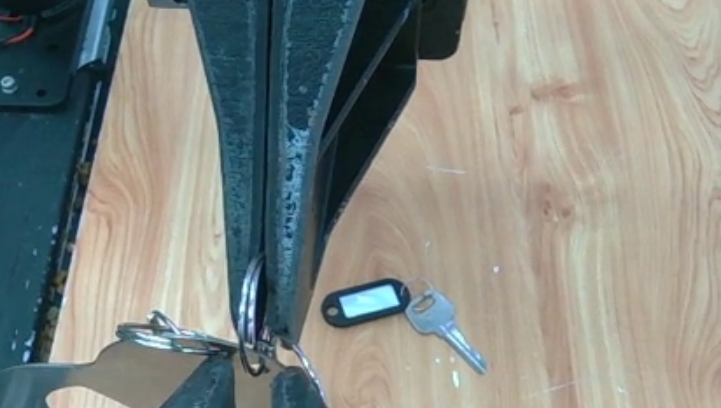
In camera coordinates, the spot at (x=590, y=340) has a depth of 40.4 centimeters.
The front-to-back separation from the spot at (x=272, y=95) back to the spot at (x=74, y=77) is 34.3 centimeters.
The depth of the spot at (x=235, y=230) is 13.9 centimeters.
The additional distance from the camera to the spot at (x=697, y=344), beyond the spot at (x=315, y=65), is 27.5 centimeters.
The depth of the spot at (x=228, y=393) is 13.0 centimeters.
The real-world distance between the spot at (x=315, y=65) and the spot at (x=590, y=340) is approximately 31.5 centimeters.
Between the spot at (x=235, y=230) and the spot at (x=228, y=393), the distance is 3.0 centimeters.
